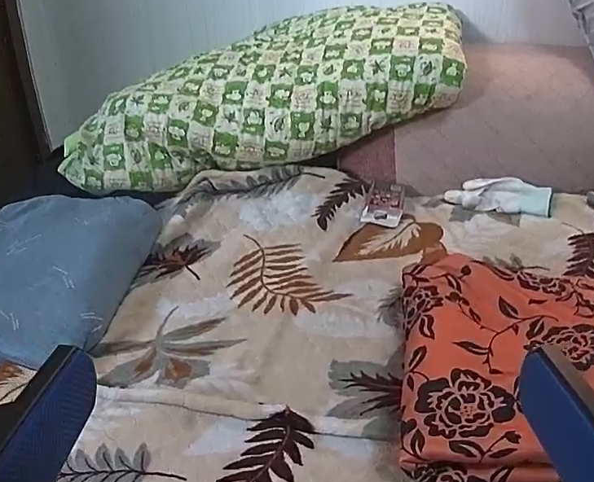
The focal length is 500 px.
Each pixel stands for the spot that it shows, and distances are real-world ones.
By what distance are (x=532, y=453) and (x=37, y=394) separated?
360 millimetres

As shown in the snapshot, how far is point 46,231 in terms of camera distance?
64.5 centimetres

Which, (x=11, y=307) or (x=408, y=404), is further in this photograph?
(x=11, y=307)

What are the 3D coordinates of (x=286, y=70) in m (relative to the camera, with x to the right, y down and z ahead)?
(-0.017, -0.269, 0.759)

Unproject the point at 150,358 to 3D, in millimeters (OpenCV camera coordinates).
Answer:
(-162, 132, 527)

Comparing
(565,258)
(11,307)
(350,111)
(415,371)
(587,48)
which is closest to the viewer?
(415,371)

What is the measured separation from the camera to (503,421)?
355 mm

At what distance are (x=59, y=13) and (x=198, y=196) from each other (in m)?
0.80

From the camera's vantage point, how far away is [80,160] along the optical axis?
2.421ft

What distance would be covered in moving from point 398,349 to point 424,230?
249mm

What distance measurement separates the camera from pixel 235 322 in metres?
0.57

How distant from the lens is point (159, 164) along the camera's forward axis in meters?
0.76

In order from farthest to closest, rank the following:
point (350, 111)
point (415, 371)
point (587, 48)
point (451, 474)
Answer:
point (587, 48) → point (350, 111) → point (415, 371) → point (451, 474)

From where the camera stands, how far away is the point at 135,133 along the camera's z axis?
0.74 m

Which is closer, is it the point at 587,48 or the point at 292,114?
the point at 292,114

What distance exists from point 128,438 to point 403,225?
0.48 metres

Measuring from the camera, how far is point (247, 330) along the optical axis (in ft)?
1.84

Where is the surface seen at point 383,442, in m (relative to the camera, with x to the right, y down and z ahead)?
(0.075, 0.179, 0.412)

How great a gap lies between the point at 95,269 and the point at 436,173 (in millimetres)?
544

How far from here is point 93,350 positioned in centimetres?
53.2

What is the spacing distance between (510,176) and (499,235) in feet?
0.47

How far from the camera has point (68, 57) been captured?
120.3cm

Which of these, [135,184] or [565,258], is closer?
[565,258]
